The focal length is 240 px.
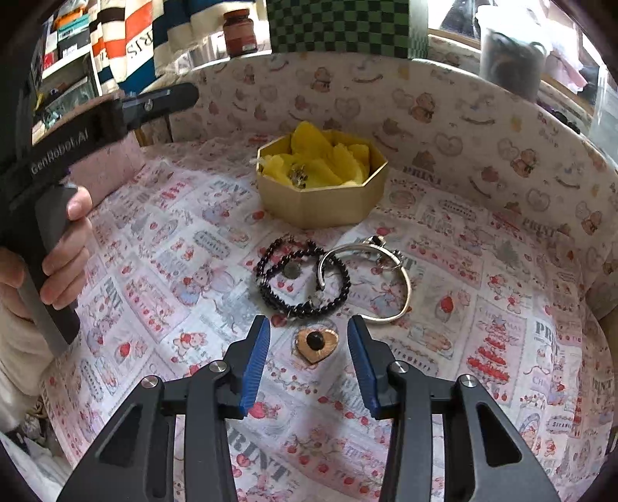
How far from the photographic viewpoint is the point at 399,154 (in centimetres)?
26.6

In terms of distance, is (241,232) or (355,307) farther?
(241,232)

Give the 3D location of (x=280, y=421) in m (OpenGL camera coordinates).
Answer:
(-0.016, -0.088, -0.107)

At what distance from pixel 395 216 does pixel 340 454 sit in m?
0.191

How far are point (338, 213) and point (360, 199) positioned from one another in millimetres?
22

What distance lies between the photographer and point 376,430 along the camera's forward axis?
10.0cm

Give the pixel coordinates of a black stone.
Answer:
(317, 343)

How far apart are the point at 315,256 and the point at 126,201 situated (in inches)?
11.83

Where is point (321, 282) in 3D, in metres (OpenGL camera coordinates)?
(0.009, -0.015, -0.163)

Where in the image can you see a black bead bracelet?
(304, 304)

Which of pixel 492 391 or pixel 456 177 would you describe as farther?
pixel 456 177

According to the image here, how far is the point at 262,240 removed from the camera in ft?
0.637

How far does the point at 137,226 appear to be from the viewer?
8.63 inches

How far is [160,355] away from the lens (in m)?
0.129

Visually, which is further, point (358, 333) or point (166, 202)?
point (166, 202)

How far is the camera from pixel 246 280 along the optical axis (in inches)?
6.73

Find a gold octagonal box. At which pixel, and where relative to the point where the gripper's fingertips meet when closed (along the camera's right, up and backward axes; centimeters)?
(324,204), offset (1.1, 8.1, -5.4)

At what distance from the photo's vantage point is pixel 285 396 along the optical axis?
0.386ft

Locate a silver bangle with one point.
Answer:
(401, 304)

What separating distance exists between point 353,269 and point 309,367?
0.078 m

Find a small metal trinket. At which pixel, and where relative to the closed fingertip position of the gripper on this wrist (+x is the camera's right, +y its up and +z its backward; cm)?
[298,177], offset (-1.2, 12.1, -10.2)

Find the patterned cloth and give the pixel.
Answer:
[482,309]

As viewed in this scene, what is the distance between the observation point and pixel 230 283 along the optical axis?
169 mm
